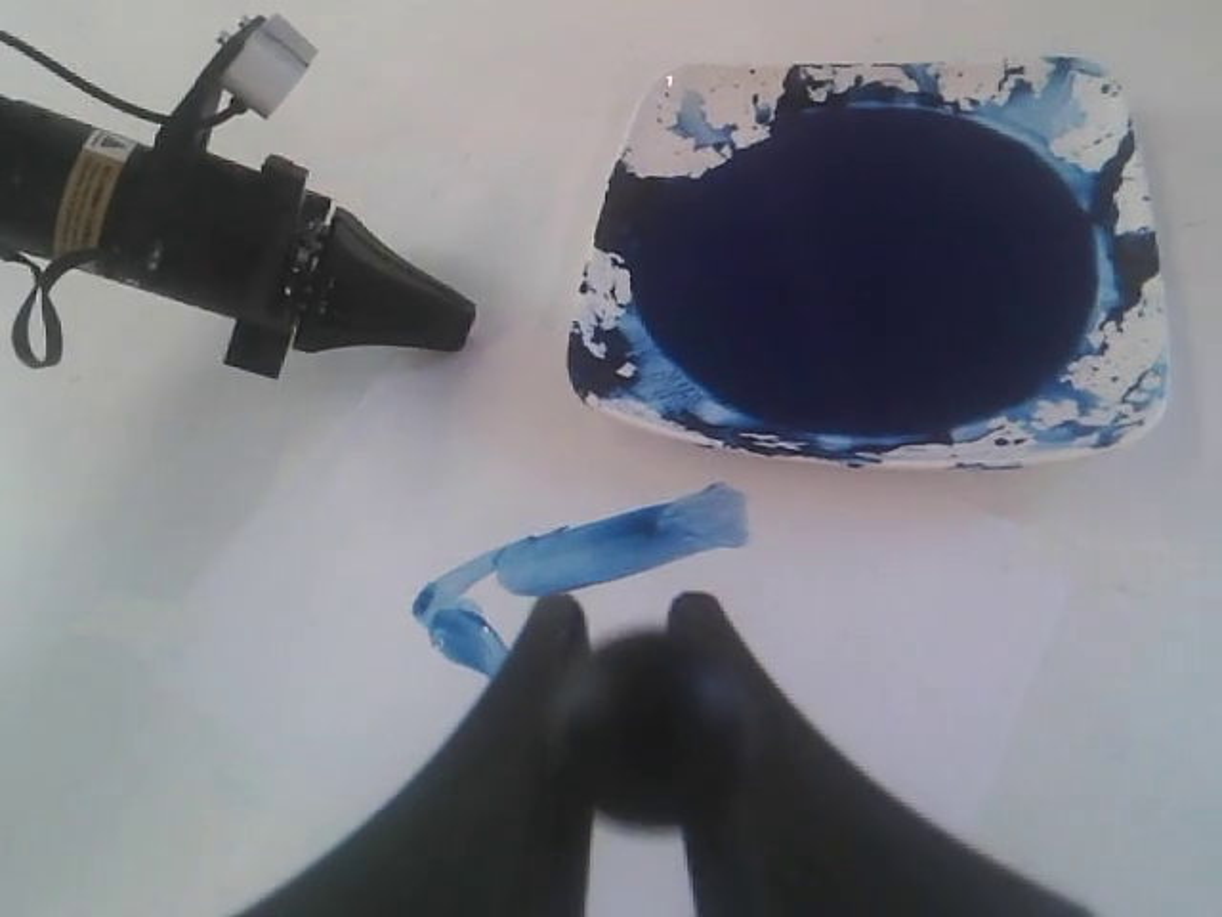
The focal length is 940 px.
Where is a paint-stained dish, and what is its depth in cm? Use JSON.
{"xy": [881, 262], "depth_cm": 42.5}
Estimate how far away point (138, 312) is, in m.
0.498
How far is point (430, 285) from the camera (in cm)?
42.7
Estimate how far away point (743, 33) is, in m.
0.552
